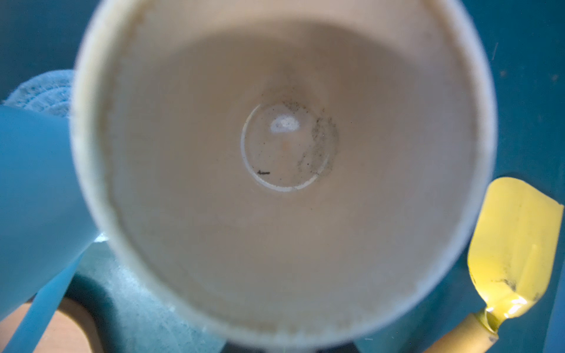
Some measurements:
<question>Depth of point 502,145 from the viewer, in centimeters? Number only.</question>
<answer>14.7</answer>
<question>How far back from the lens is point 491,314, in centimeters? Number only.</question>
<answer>14.2</answer>
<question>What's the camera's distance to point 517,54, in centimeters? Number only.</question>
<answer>13.4</answer>
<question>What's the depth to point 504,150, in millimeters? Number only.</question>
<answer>148</answer>
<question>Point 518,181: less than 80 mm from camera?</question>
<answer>No.</answer>
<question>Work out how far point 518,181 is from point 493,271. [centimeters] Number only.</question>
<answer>6.3</answer>
